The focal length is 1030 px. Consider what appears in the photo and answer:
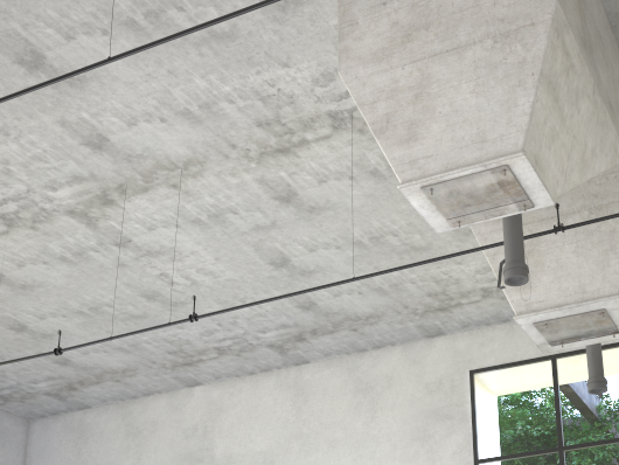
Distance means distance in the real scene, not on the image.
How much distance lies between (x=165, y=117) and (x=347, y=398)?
731 centimetres

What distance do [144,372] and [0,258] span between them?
14.8 ft

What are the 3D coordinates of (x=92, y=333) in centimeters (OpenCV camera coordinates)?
(-363, 172, 1769)

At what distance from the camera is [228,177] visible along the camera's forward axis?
13.4m

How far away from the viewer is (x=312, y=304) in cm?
1659

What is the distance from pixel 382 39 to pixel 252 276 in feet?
23.9

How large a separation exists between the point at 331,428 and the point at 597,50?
9920mm

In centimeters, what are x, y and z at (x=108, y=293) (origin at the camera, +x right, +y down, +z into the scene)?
(-310, 98, 1638)

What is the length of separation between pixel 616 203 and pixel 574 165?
1.96m

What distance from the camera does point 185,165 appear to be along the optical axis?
1323 cm

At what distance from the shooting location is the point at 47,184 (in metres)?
13.7

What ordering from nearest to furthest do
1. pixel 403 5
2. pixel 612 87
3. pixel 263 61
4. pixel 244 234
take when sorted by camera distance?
pixel 403 5
pixel 612 87
pixel 263 61
pixel 244 234

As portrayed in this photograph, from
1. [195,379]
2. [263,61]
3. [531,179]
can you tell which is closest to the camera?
[531,179]

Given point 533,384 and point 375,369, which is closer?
point 375,369

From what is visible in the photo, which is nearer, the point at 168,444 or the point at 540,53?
the point at 540,53

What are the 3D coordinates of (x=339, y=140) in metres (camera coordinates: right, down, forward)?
(0.37, -1.07, 12.68)

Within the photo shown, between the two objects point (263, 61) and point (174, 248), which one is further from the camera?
point (174, 248)

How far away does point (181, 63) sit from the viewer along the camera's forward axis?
37.9 feet

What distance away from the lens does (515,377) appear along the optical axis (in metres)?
29.9

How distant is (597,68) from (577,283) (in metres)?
2.17

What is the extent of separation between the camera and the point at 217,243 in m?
14.9

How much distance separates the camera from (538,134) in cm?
807

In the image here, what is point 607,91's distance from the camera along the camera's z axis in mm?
9717
